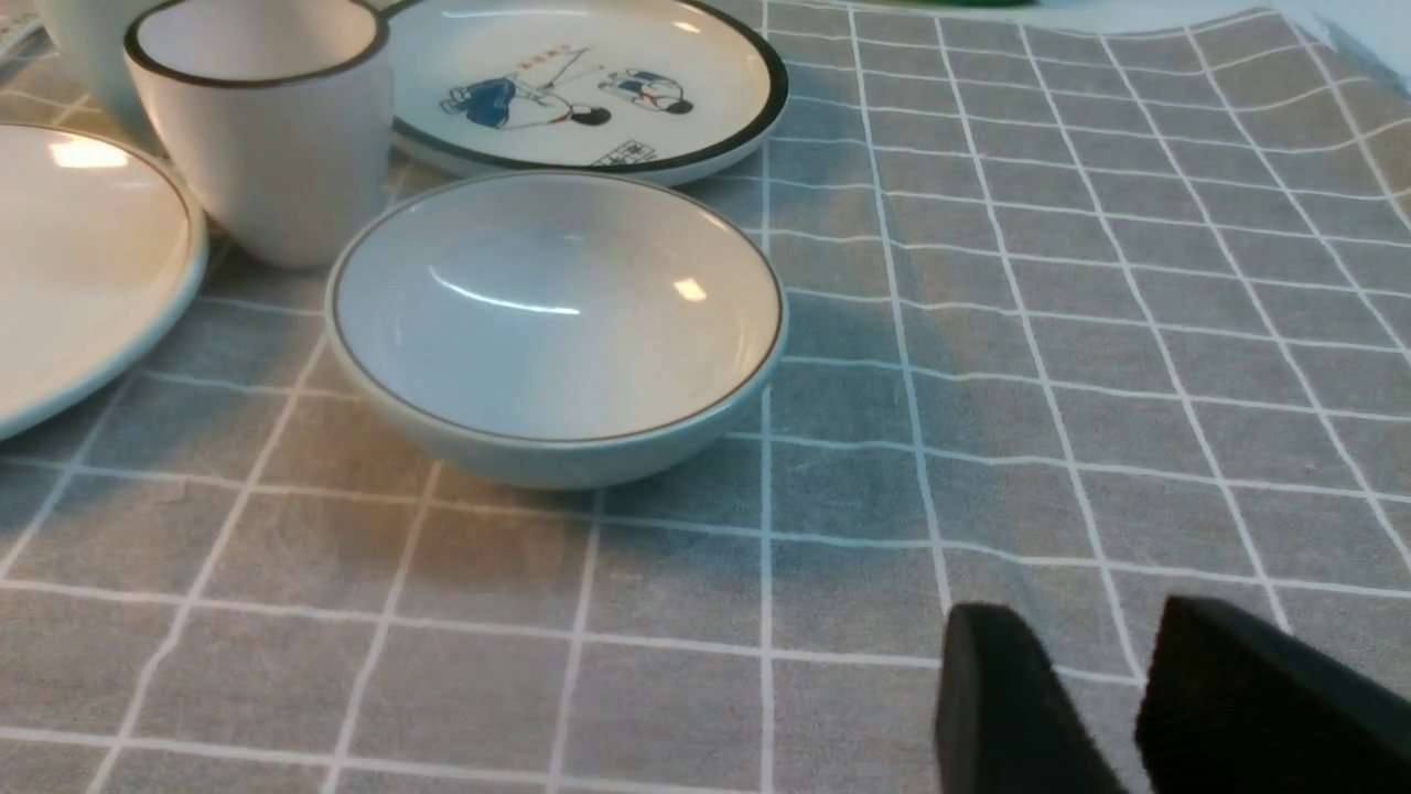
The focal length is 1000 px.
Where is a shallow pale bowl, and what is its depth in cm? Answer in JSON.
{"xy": [556, 312], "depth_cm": 32.8}
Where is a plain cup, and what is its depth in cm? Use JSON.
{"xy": [287, 145], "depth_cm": 30.3}
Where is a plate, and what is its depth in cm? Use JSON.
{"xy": [614, 86], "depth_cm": 45.0}
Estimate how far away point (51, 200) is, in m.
0.35
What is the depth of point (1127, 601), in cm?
27.6
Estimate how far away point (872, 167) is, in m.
0.43
